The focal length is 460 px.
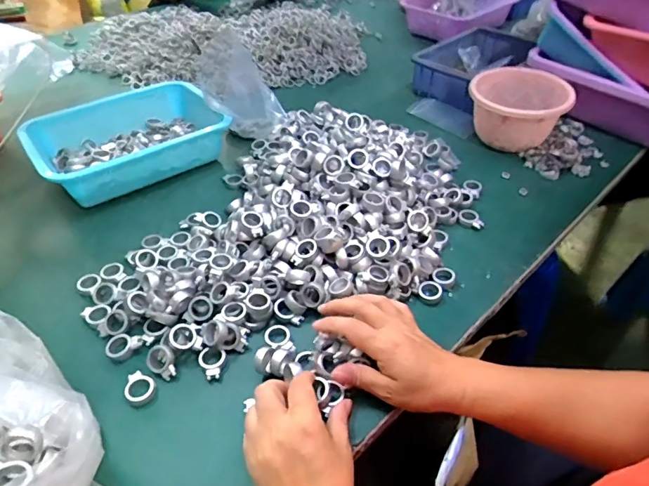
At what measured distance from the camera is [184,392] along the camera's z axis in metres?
0.428

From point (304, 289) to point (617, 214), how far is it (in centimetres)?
124.6

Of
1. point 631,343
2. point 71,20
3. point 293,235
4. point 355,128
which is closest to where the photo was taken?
point 293,235

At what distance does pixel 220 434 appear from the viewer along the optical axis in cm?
42.1

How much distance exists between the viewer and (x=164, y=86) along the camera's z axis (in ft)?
2.466

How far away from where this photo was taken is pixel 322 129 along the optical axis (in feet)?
2.074

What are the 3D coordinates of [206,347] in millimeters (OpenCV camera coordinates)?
(-116, 103, 447)

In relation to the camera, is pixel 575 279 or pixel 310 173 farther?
pixel 575 279

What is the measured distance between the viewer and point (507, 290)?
504 mm

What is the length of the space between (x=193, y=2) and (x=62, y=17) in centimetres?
135.9

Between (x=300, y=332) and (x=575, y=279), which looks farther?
(x=575, y=279)

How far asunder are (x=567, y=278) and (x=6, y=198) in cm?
138.5

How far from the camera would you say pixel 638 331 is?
1233 mm

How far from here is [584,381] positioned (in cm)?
39.2

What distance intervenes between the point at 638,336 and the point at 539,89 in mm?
914

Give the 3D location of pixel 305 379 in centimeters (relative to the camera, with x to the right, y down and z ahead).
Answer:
(-1.6, 11.5, 38.4)

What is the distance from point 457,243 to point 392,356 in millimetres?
218

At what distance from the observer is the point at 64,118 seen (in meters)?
0.680

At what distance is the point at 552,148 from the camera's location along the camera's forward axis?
66.6 centimetres

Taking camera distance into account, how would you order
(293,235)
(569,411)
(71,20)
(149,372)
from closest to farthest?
1. (569,411)
2. (149,372)
3. (293,235)
4. (71,20)

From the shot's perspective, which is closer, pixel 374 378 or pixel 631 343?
pixel 374 378

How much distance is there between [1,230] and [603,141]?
869mm

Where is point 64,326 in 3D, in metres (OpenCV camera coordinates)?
(-0.270, 0.087, 0.476)
